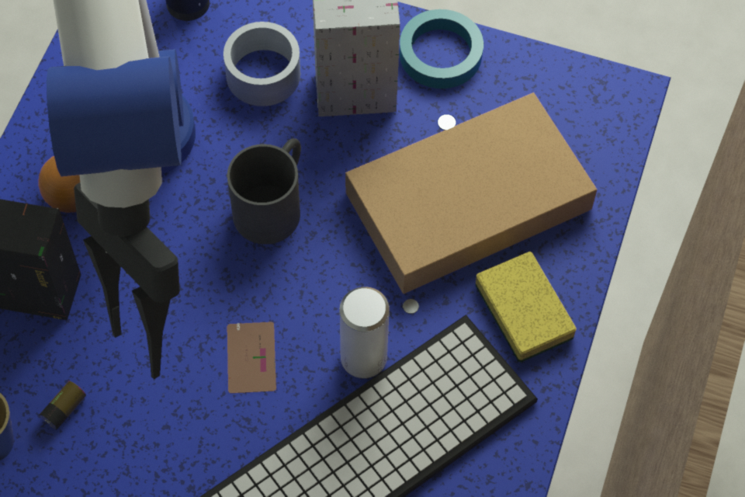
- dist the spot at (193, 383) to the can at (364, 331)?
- 0.23 m
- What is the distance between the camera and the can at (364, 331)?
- 1.69 m
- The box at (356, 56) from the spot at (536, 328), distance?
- 0.38 m
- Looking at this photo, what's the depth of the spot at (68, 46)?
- 1.30 m
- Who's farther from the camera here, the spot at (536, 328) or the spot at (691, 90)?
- the spot at (691, 90)
